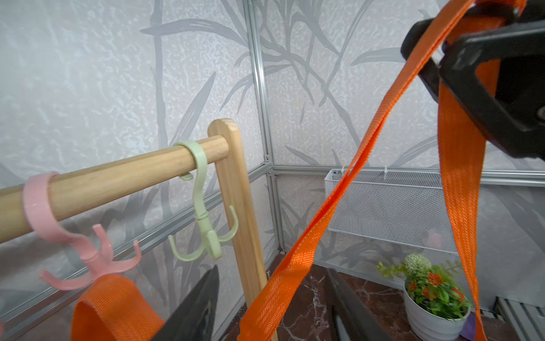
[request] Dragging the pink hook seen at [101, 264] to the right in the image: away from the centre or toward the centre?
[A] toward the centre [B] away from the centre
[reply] [A] toward the centre
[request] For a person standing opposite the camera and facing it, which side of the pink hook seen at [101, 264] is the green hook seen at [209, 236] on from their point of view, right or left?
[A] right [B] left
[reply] [B] left
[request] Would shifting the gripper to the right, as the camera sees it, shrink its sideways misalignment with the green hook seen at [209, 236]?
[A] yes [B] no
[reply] [B] no
